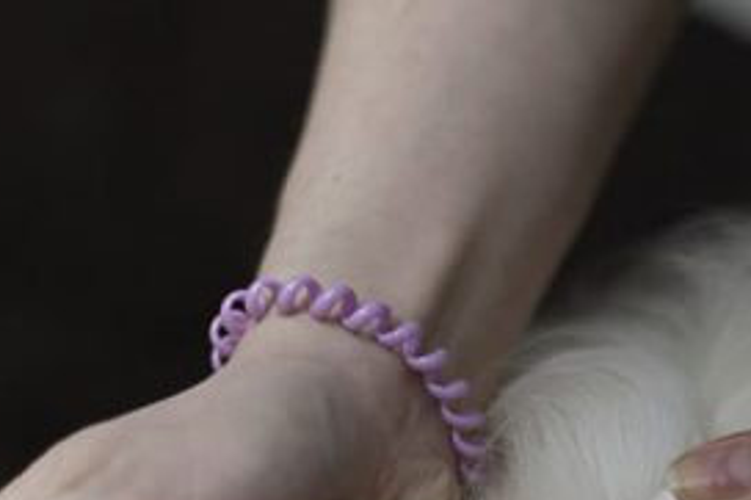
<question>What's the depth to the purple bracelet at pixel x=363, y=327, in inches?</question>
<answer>29.5 in</answer>
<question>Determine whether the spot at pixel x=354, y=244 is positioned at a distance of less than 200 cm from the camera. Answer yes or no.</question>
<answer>yes</answer>
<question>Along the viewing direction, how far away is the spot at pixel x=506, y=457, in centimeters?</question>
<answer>77.4 cm</answer>
